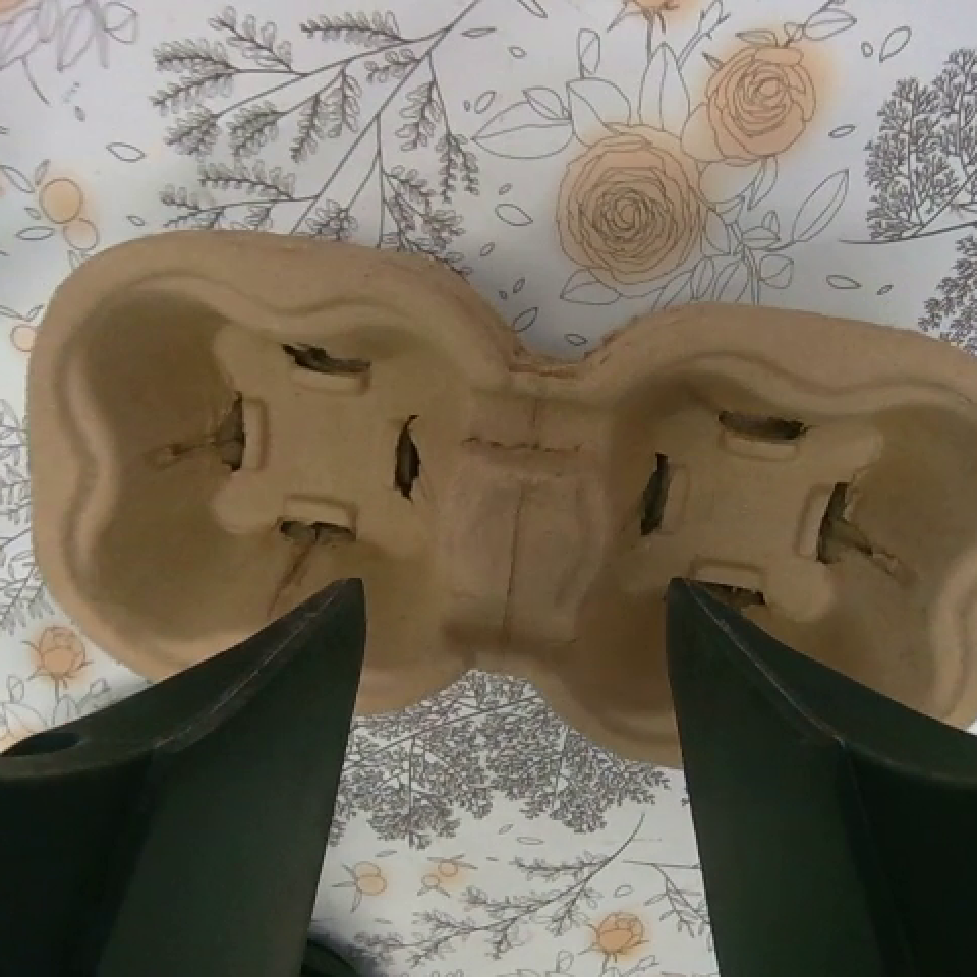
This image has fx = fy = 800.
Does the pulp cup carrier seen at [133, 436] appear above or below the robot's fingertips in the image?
above

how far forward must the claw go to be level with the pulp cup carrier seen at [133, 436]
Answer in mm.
approximately 41 millimeters

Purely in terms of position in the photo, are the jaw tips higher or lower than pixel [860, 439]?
lower

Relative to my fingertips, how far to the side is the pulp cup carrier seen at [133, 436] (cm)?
left by 8 centimeters

